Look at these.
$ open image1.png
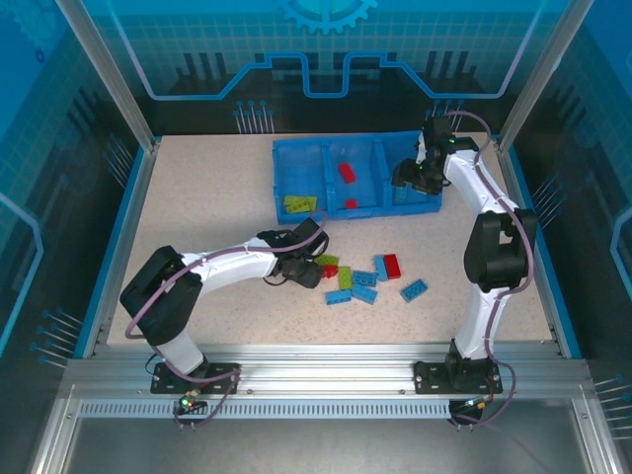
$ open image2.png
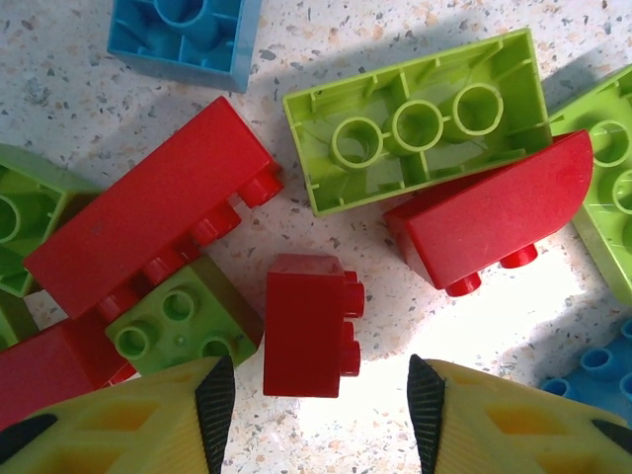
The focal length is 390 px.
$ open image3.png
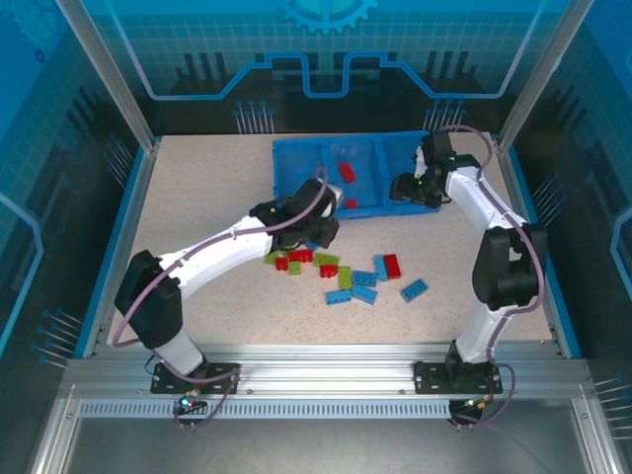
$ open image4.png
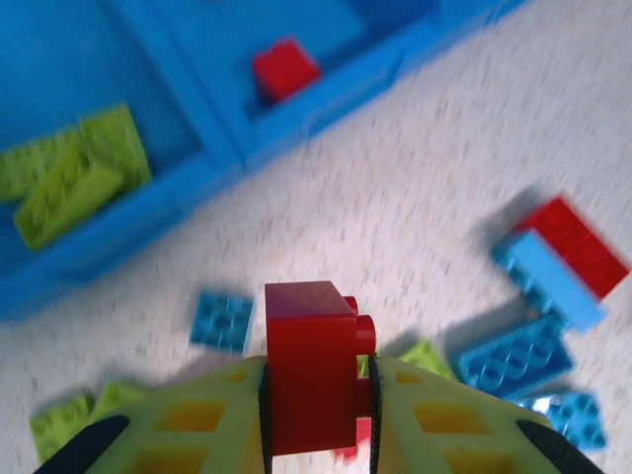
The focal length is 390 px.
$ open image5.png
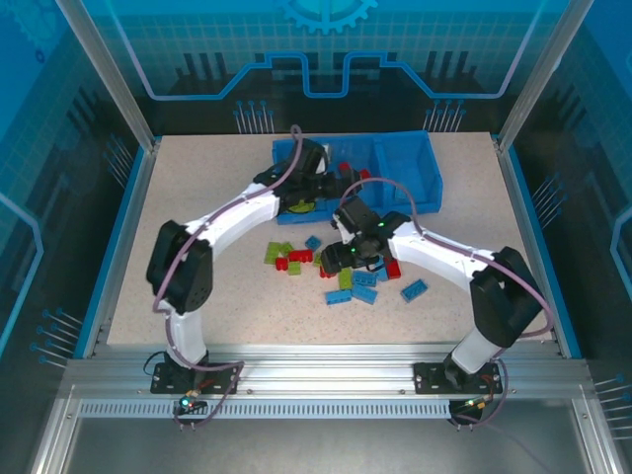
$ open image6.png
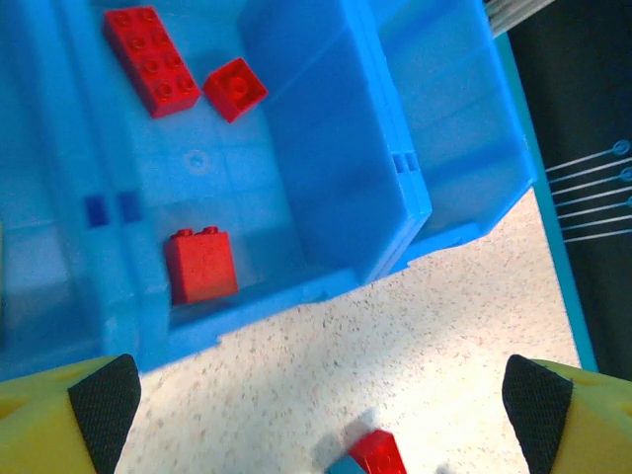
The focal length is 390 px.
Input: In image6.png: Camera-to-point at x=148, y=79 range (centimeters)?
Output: The distance from the camera to the point at x=148, y=79 is 24 centimeters.
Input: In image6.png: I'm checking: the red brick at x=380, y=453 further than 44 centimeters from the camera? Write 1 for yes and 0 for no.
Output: 0
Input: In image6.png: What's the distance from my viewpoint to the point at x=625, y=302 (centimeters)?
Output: The distance from the camera to the point at x=625, y=302 is 52 centimeters.
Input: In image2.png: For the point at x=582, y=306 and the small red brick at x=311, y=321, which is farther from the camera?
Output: In terms of distance to the camera, between the point at x=582, y=306 and the small red brick at x=311, y=321 the larger belongs to the point at x=582, y=306.
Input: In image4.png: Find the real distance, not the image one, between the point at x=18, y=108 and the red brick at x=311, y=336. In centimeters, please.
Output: The point at x=18, y=108 and the red brick at x=311, y=336 sit about 29 centimeters from each other.
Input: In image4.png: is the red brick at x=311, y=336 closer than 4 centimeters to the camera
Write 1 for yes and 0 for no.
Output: 0
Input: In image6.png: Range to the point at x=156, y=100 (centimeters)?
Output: The distance between the camera and the point at x=156, y=100 comes out to 24 centimeters.
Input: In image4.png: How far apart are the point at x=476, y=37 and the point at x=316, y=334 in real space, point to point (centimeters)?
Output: The straight-line distance between the point at x=476, y=37 and the point at x=316, y=334 is 29 centimeters.
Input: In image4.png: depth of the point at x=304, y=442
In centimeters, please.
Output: Along the camera's viewing axis, the point at x=304, y=442 is 9 centimeters out.
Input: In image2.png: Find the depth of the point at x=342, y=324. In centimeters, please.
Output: The point at x=342, y=324 is at a depth of 9 centimeters.
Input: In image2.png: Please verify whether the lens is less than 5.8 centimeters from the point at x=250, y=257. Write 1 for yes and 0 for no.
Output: 0
